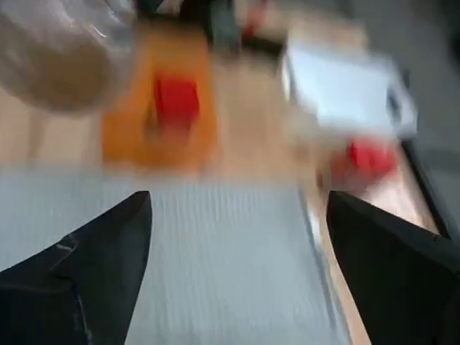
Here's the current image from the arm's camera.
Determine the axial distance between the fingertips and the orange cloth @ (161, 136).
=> Approx. 25 centimetres
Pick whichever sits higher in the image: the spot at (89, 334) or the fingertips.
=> The fingertips
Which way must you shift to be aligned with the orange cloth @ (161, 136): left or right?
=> Left
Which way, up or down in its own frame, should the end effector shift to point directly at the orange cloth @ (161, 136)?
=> Down
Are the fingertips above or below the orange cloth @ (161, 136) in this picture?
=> Below
